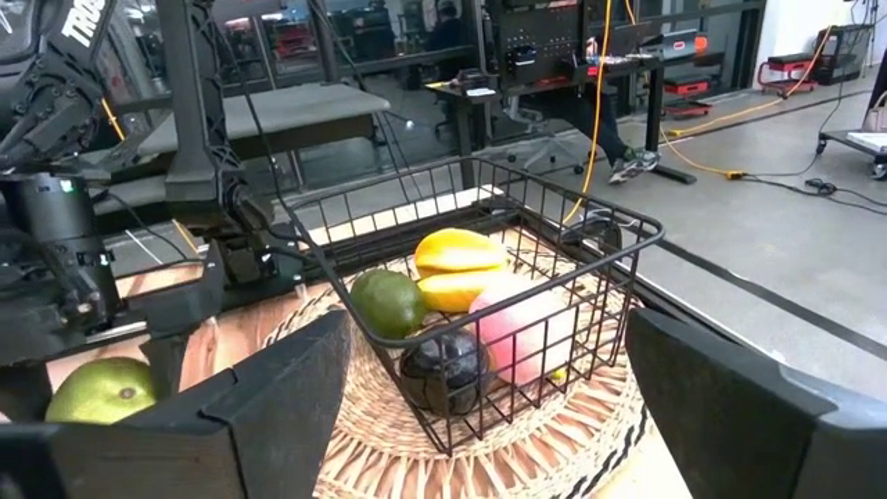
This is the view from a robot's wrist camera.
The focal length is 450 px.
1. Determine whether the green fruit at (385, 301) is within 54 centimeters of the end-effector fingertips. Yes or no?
Yes
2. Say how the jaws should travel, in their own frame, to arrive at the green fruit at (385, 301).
Left: 7.0 centimeters, down: 12.6 centimeters and forward: 25.8 centimeters
